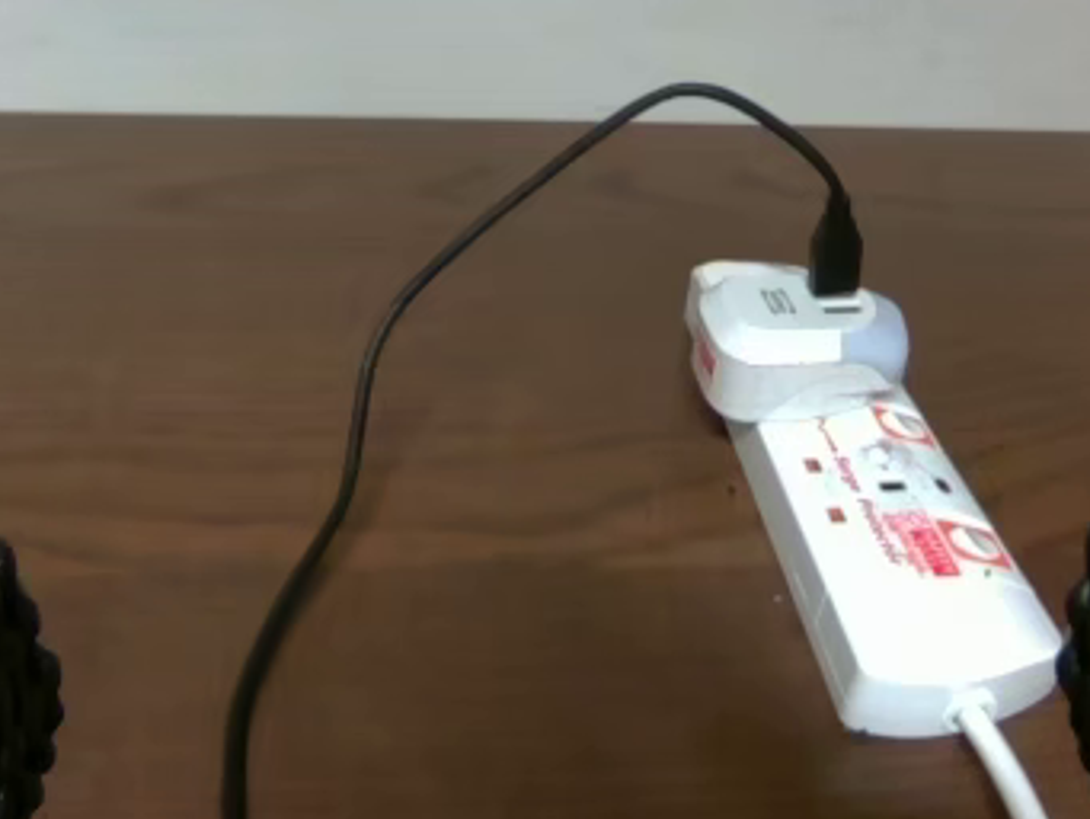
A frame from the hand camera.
the socket span across	0.064 m
the socket depth (from camera)	0.296 m
